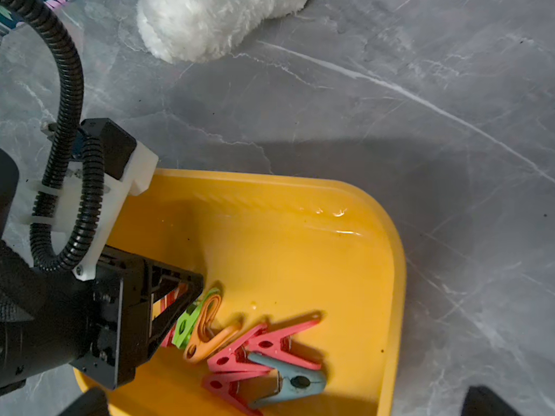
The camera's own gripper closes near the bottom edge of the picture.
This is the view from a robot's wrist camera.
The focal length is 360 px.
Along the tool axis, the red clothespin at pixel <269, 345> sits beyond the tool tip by 0.13 meters.
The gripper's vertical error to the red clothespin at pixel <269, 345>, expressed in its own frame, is 0.12 meters down.
